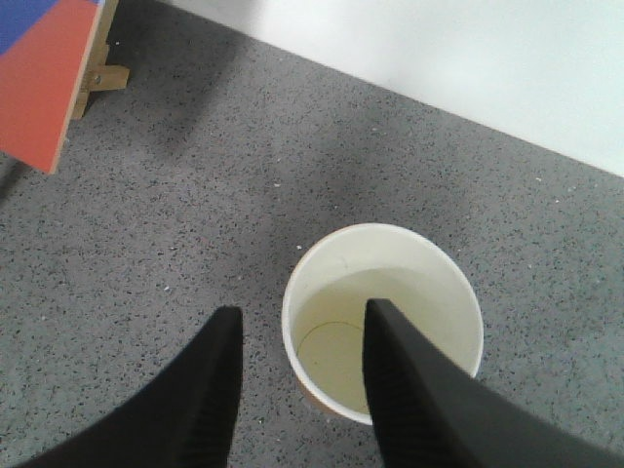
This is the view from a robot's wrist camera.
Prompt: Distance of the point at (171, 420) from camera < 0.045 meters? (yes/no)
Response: No

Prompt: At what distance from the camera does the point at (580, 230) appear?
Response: 406 millimeters

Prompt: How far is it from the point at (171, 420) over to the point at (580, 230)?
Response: 420 millimeters

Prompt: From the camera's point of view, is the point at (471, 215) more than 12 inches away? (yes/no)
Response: Yes

